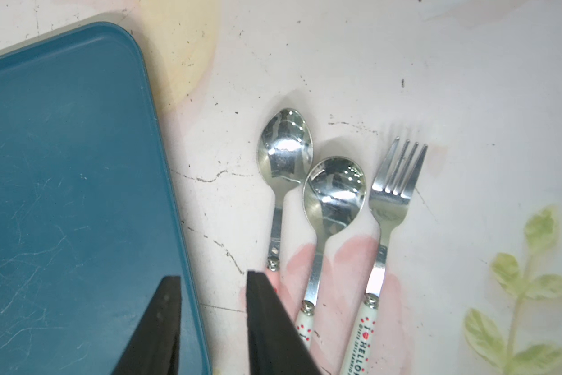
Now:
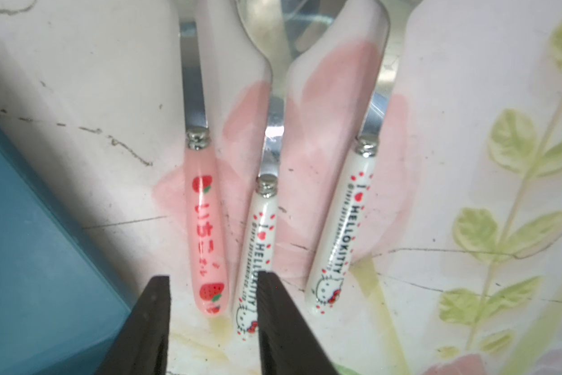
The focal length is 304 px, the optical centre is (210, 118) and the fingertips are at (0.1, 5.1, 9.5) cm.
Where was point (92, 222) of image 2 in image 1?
[201, 301]
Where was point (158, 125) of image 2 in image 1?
[253, 251]
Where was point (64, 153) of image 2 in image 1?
[201, 252]
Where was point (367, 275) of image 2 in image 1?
out of view
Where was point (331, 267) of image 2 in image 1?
out of view
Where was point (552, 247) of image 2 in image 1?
out of view
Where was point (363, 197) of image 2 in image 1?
[368, 337]
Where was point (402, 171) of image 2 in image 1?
[401, 332]
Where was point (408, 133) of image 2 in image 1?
[402, 303]
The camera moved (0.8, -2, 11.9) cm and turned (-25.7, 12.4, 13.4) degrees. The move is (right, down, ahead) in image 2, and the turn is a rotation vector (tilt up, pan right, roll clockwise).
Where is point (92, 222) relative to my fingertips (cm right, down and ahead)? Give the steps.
Same point in image 1: (201, 301)
Lens distortion: small, but non-square pixels can throw off triangulation
Depth ≈ 12.6 cm
Right of the camera ≈ -4.9 cm
Down from the camera ≈ 4.0 cm
Offset = (right, down, depth) - fingertips = (-4.9, 4.0, 12.6) - (0.1, 5.1, 9.5) = (-5.0, -1.1, 3.1) cm
Would the fingertips close on that exact spot? no
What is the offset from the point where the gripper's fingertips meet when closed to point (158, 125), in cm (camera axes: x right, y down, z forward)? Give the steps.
Same point in image 1: (253, 251)
Lens distortion: small, but non-square pixels can throw off triangulation
Depth ≈ 11.1 cm
Right of the camera = (x - centre x) · depth / focal length = (158 - 210) · 11.1 / 304 = -1.9 cm
Down from the camera = (y - centre y) · depth / focal length = (125 - 118) · 11.1 / 304 = 0.3 cm
Offset = (right, down, depth) - fingertips = (-1.9, 0.3, 11.1) - (0.1, 5.1, 9.5) = (-2.0, -4.8, 1.6) cm
Would the fingertips close on that exact spot? no
